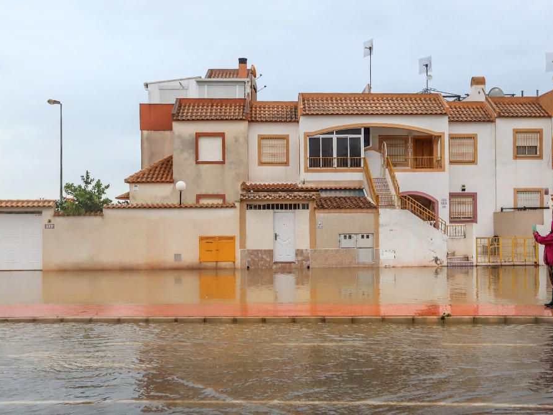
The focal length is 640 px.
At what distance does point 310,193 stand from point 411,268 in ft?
16.7

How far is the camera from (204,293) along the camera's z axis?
54.1ft

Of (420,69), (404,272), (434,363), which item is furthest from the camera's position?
(420,69)

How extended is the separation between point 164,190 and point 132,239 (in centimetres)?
871

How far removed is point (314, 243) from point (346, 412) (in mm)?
19542

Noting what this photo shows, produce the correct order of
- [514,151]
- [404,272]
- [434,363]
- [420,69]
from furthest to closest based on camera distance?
1. [420,69]
2. [514,151]
3. [404,272]
4. [434,363]

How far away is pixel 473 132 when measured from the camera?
34.9 meters

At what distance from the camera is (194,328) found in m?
11.3

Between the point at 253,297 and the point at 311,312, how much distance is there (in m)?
3.07

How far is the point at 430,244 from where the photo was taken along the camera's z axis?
2613 cm

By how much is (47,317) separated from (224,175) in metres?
21.4

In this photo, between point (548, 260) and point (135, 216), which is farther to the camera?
point (135, 216)

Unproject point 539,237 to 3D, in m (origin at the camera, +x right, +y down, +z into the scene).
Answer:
(5.31, 0.61, 13.00)

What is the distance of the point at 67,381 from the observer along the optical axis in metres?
7.48

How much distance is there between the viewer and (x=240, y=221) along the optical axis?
83.2ft

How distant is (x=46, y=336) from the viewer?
10.6m

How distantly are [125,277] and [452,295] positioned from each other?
11.1 metres

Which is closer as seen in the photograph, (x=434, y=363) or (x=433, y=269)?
(x=434, y=363)

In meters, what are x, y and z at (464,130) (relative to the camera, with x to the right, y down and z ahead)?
(10.22, -4.15, 34.92)

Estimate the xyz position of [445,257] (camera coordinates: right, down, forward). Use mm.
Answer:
(6896, 2054, 26260)

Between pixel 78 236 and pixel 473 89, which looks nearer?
pixel 78 236

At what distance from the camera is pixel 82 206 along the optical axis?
32.6 metres

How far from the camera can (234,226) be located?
2536 centimetres
